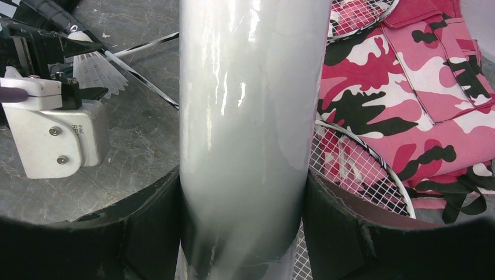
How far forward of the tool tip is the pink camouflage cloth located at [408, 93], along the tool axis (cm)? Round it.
Roughly 18 centimetres.

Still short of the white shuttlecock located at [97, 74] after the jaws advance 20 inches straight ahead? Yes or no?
no

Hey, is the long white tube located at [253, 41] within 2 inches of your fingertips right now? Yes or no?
no

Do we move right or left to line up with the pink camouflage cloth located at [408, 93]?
From what I can see, right.

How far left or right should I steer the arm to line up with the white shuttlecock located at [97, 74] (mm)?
Close to 171 millimetres left.

